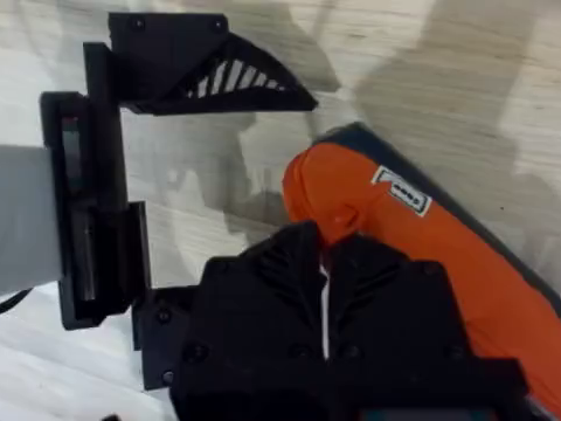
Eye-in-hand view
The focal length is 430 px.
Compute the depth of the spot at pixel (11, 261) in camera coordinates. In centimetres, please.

16.7

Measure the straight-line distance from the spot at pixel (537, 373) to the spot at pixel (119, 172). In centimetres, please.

22.2

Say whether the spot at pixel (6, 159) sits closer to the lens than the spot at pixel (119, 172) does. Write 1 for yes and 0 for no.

1

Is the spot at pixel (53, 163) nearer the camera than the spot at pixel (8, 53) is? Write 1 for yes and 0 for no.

1

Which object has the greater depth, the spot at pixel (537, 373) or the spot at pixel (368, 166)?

spot at pixel (368, 166)

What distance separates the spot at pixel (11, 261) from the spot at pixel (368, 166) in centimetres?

18.0

